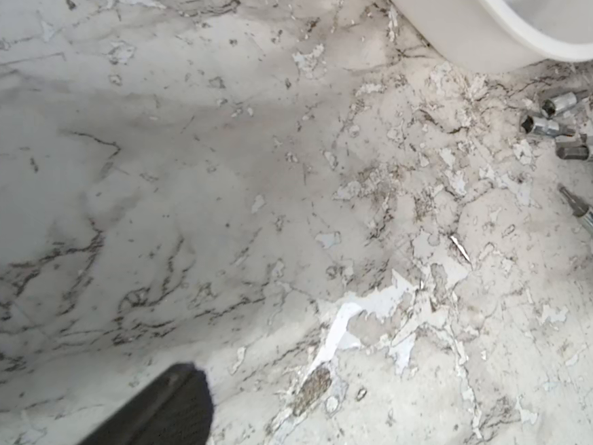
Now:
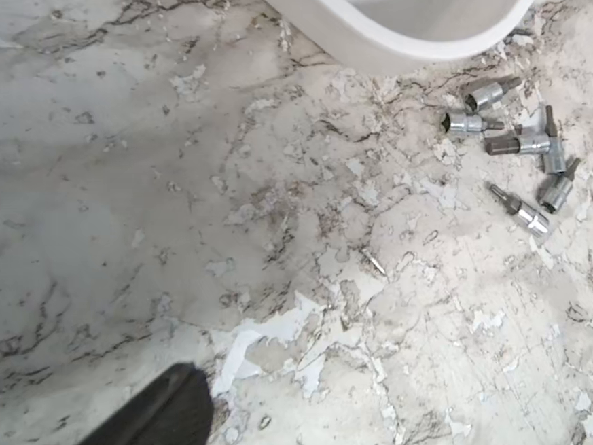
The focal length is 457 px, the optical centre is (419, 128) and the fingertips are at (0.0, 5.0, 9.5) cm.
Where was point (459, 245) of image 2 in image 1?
[532, 241]
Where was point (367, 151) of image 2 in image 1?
[458, 144]
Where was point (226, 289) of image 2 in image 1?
[333, 260]
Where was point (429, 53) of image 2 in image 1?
[545, 47]
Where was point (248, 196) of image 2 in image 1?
[355, 174]
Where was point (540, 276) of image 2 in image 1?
out of view
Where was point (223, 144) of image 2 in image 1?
[336, 122]
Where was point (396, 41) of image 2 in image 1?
[523, 29]
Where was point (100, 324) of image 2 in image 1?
[221, 283]
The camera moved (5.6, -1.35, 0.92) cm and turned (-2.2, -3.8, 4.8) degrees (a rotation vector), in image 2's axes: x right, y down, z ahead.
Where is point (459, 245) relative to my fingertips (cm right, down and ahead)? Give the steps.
Same point in image 1: (532, 241)
Lens distortion: small
Without the rotation = (532, 241) rotated by (2.2, 3.8, -4.8) degrees = (572, 213)
Disparity in x = 572 − 459 = 113 px
Pixels from centre = 572 − 419 = 153 px
Depth = (focal length × move right − pixels from centre × move ahead) / disparity = (457 × 5.6 − 153 × 0.92) / 113 = (2559.2 − 140.76) / 113 = 2418.44 / 113 = 21.4 cm
Right of the camera ≈ 1.9 cm
Down from the camera ≈ 5.1 cm
From the fingertips = (right, down, depth) − fingertips = (1.9, 5.1, 21.4) − (0.0, 5.0, 9.5) = (1.9, 0.1, 11.9) cm
Between the fingers? no
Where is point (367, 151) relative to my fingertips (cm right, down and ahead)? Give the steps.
Same point in image 1: (458, 144)
Lens distortion: small
Without the rotation = (458, 144) rotated by (2.2, 3.8, -4.8) degrees = (489, 122)
Disparity in x = 489 − 367 = 122 px
Pixels from centre = 489 − 419 = 70 px
Depth = (focal length × move right − pixels from centre × move ahead) / disparity = (457 × 5.6 − 70 × 0.92) / 122 = (2559.2 − 64.4) / 122 = 2494.8 / 122 = 20.4 cm
Right of the camera = (x − centre x) × depth / focal length = (367 − 419) × 20.4 / 457 = -2.3 cm
Down from the camera = (y − centre y) × depth / focal length = (151 − 128) × 20.4 / 457 = 1.0 cm
From the fingertips = (right, down, depth) − fingertips = (-2.3, 1.0, 20.4) − (0.0, 5.0, 9.5) = (-2.3, -4.0, 10.9) cm
Between the fingers? no
